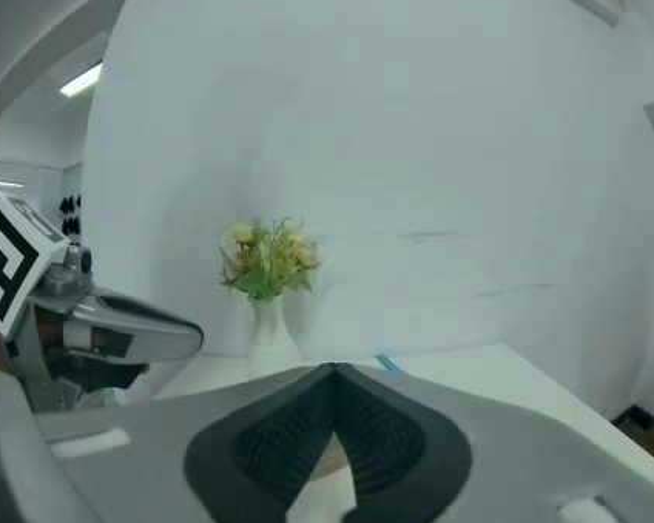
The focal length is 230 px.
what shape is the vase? It has a narrow neck that flares out toward a wider base.
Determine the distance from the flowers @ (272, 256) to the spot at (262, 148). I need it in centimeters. 28
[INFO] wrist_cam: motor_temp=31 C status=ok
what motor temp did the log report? 31 C
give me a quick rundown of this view A white vase of yellow and peach flowers stands on a white table against a scuffed white wall. The gripper's dark textured fingers fill the bottom of the frame, and another device with a black-and-white marker is at the left. A lit ceiling light shows in the upper left.
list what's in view flowers, vase, table, wall, gripper fingers, device with black-and-white marker, ceiling light
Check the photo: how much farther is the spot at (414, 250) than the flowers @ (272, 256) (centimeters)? 14
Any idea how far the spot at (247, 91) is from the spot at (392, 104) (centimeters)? 33
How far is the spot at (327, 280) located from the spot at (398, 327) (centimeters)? 19
